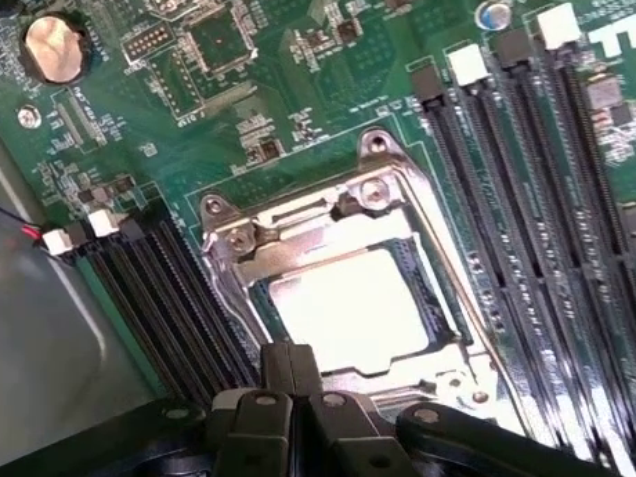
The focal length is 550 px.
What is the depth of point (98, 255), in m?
0.196
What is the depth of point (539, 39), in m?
0.124
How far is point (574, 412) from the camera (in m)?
0.174
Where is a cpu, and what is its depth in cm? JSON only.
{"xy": [353, 310], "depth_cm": 17.4}
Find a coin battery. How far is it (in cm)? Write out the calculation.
Position in the image: (54, 46)
Opposite edges: (55, 13), (55, 83)
Span in pixels = 83 − 13 = 70 px
Physical span ≈ 2.1 cm
Distance from the camera = focal length × physical span / span in pixels = 550 × 2.1 / 70 = 16.5 cm
